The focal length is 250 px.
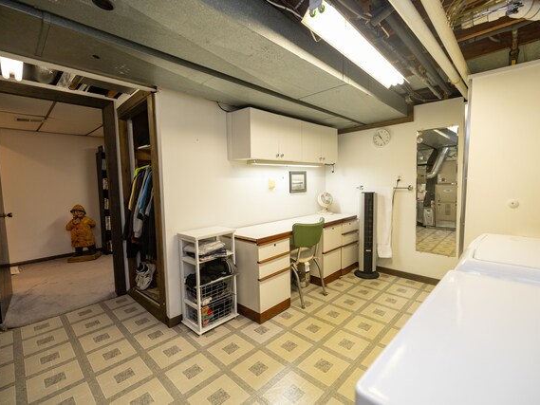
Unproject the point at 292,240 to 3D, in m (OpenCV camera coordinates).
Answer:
(0.26, 0.42, 2.76)

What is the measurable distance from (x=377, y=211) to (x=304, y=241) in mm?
1488

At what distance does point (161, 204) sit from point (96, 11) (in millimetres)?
1526

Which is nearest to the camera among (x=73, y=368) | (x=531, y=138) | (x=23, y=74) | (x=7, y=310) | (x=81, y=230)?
(x=531, y=138)

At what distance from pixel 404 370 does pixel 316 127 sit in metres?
3.35

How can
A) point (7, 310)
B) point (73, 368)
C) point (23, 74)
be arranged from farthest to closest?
point (7, 310)
point (23, 74)
point (73, 368)

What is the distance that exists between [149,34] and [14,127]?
4591 mm

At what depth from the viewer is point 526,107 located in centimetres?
152

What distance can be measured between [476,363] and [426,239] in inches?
127

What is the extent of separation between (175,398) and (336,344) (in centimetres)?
128

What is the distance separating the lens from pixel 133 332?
247 centimetres

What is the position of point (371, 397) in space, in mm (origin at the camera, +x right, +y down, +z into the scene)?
(205, 393, 495)

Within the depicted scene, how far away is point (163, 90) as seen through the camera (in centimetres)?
242

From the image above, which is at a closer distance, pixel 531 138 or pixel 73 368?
pixel 531 138

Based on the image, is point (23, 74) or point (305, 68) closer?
point (305, 68)

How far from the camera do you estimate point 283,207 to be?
3.64 metres

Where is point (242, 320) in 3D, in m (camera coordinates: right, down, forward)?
(-0.28, 1.21, 2.60)

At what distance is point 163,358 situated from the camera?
208 centimetres

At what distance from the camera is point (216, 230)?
2.60 meters

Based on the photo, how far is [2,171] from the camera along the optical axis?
4464 mm

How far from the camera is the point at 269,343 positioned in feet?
7.21

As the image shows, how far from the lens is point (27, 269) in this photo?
4.40 m

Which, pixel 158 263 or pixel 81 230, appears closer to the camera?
pixel 158 263
